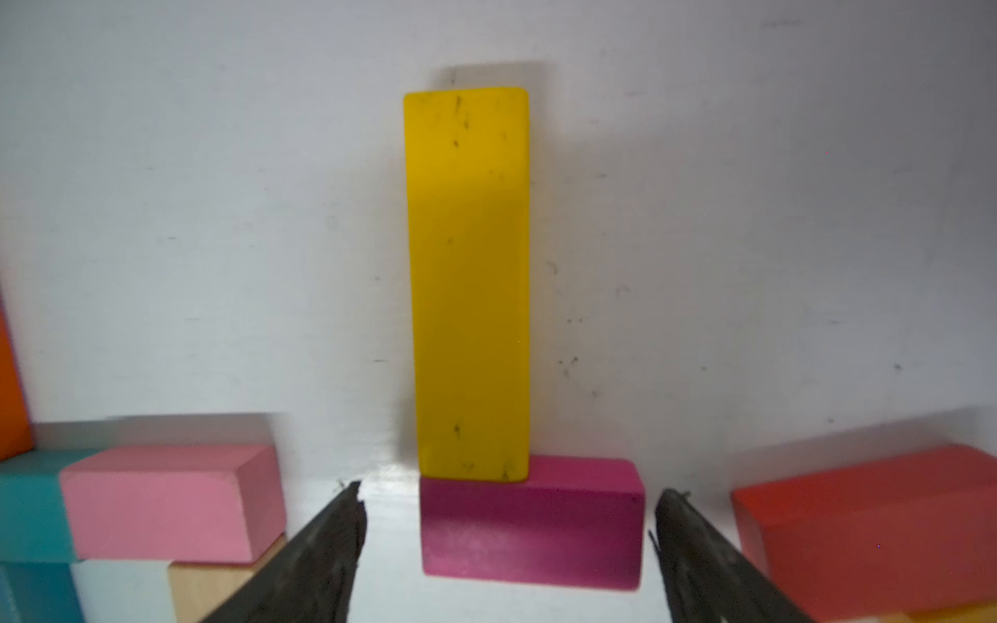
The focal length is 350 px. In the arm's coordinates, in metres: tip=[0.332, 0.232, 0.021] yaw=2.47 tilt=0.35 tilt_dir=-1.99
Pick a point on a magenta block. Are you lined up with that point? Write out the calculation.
Magenta block: at (531, 530)
Going straight down, the gripper lands at: (517, 508)
Error right in the image ≈ 0.004 m
Error up in the image ≈ -0.006 m
Image right, in the arm's axes = (cos(yaw), sin(yaw)) = (cos(2.47), sin(2.47)) = (-0.783, 0.622)
Image up, in the arm's axes = (-sin(yaw), cos(yaw)) = (-0.622, -0.783)
Move = error right × image right + error up × image up = 0.004 × (-0.783, 0.622) + (-0.006) × (-0.622, -0.783) = (0.001, 0.007) m
Goal = tip + move = (0.332, 0.232) + (0.001, 0.007) = (0.333, 0.239) m
Distance to move = √(0.001² + 0.007²) = 0.007 m
Lined up (within 0.02 m)? 0.007 < 0.02, so yes
